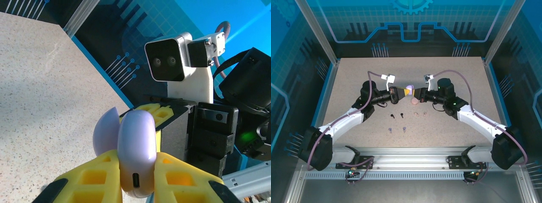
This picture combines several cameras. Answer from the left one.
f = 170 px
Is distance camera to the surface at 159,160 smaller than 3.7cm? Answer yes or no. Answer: No
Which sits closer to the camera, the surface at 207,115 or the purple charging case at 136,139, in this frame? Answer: purple charging case at 136,139
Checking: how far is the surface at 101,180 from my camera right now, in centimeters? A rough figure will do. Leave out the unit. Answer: 7
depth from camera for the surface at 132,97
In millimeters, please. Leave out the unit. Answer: 771
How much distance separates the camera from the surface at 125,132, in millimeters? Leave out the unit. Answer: 82
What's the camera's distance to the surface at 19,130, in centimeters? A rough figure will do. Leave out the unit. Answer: 32
